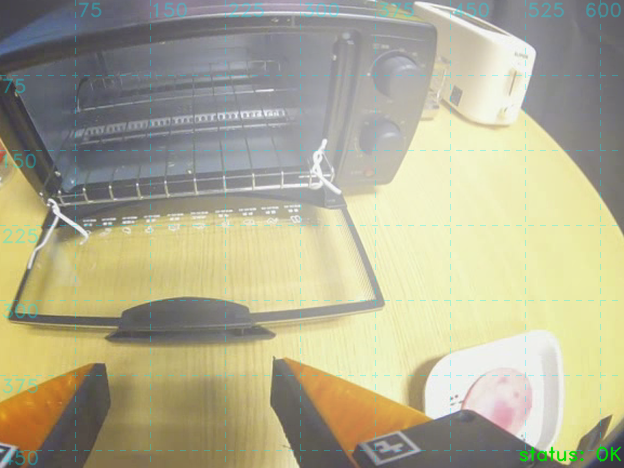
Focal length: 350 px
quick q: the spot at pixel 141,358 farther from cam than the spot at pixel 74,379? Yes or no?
Yes.

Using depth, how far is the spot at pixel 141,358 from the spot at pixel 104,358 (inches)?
1.1 in.

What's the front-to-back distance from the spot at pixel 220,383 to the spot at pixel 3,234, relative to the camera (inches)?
1.6 in.

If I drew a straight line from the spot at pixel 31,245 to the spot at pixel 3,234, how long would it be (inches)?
1.9 in.

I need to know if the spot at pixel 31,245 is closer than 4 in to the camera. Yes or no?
No.

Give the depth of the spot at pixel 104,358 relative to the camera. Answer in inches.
8.0 in.

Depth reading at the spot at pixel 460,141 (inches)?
19.1 in.

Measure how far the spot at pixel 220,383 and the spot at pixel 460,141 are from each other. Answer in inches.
19.1 in.

